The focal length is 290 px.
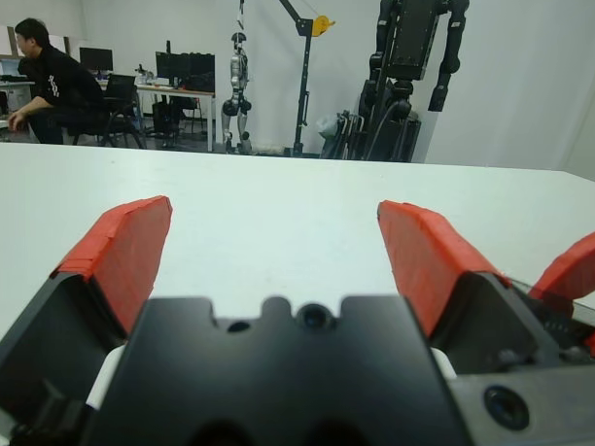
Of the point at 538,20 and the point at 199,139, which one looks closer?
the point at 538,20

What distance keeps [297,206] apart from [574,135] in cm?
422.5

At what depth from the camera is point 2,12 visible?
123.81 inches

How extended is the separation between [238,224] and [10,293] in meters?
0.227

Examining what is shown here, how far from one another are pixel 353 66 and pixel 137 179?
13.341 feet

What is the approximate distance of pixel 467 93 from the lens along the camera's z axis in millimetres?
3283

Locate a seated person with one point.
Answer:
[51, 85]

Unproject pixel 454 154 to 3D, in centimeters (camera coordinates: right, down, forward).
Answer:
(180.1, -78.0, 353.7)

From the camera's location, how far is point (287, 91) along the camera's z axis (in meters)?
3.975

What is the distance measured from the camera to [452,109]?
336.1cm

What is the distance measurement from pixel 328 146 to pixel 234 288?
4.256 metres

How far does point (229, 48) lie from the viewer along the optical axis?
11.986 feet

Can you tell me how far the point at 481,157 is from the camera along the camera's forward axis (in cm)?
351.0

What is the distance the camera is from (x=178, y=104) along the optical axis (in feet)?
13.395

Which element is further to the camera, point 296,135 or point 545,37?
point 296,135

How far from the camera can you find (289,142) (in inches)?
167.69

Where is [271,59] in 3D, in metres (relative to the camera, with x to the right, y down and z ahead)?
(-0.334, -2.090, 3.803)
